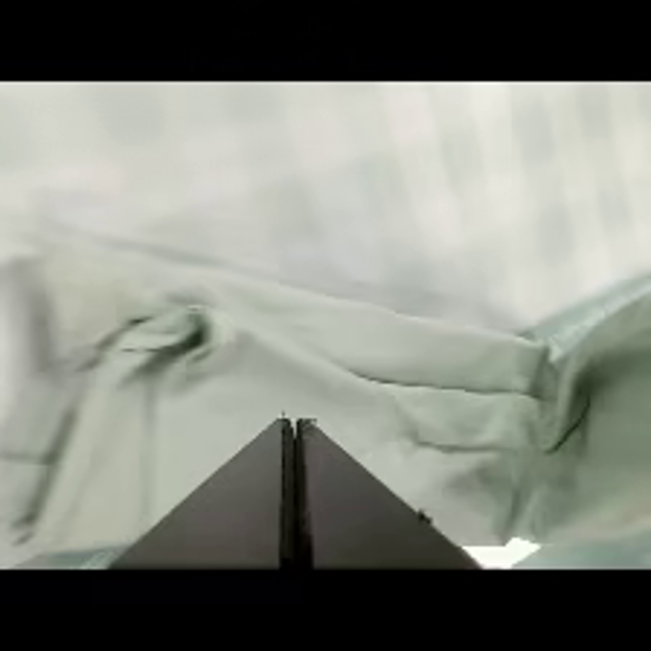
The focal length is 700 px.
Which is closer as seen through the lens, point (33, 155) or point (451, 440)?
point (33, 155)

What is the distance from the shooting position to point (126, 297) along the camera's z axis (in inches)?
16.07

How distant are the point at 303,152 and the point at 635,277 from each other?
0.339 meters

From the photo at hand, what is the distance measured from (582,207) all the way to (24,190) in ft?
1.432

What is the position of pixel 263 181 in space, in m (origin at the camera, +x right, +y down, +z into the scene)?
(-0.026, -0.099, 0.445)

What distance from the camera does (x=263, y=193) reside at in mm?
445

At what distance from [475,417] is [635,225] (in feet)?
0.797

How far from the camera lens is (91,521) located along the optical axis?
40.6 cm

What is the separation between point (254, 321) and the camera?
0.447 meters

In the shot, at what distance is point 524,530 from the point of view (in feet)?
1.816

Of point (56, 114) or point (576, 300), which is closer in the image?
point (56, 114)

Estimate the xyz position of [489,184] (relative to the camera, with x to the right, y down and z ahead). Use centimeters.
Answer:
(14.2, -11.7, 53.4)

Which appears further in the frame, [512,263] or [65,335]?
[512,263]

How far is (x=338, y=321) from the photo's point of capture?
1.564ft

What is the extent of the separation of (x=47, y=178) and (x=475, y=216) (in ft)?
1.006

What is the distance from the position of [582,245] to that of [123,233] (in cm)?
38.3

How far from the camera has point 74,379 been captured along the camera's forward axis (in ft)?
1.304

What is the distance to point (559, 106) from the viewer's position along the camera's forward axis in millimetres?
567

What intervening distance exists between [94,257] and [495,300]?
1.003ft

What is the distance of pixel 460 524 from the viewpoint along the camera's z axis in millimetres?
528

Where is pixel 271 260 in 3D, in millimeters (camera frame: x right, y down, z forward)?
(-20, -50, 451)
